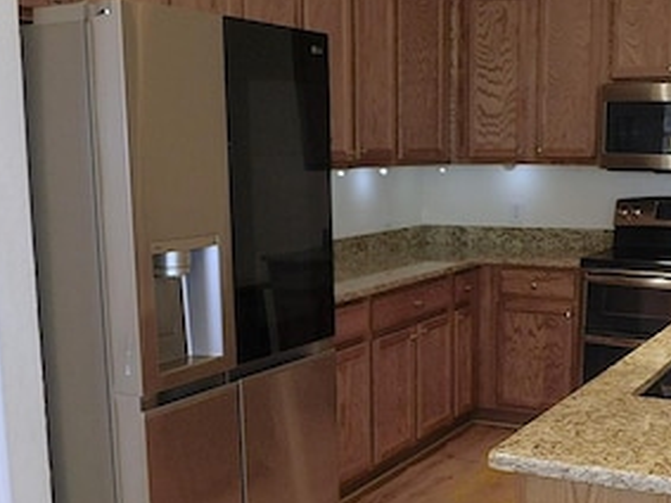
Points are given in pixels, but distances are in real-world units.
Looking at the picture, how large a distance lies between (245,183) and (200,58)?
351mm

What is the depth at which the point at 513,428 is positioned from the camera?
526 cm

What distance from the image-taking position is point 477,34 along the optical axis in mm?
5375

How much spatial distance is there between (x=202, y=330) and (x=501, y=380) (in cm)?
280

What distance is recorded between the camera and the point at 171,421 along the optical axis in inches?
104

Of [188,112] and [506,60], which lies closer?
[188,112]

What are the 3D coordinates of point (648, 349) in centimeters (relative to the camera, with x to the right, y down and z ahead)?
(81, 25, 265)

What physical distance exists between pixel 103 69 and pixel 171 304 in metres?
0.60

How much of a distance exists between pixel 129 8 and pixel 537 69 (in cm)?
315

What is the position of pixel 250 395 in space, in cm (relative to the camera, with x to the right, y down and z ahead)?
(-24, 40, 290)

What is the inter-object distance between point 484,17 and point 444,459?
2209 mm

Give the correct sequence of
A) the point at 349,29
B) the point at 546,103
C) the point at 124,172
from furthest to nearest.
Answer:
the point at 546,103 → the point at 349,29 → the point at 124,172

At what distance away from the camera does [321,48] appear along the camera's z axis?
3.13 m

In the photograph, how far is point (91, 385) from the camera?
263cm

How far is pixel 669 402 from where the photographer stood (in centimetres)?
215

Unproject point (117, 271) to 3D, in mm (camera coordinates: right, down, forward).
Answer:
(-521, 52, 2536)

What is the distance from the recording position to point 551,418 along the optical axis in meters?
2.06

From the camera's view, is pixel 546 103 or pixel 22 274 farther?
pixel 546 103

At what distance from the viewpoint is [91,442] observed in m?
2.66

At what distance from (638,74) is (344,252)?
1.62 metres

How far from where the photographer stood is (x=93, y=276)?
2.58 m

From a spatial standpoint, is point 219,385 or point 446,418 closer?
point 219,385

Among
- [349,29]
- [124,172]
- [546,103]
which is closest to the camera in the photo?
[124,172]
